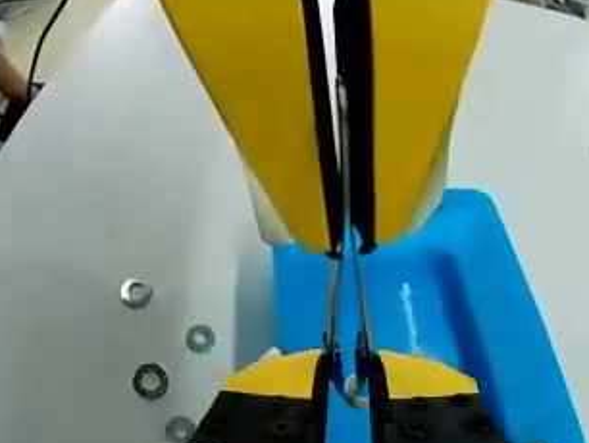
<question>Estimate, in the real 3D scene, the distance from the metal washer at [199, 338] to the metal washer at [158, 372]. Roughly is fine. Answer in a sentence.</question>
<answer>A straight line from the metal washer at [199, 338] to the metal washer at [158, 372] would be 30mm long.</answer>
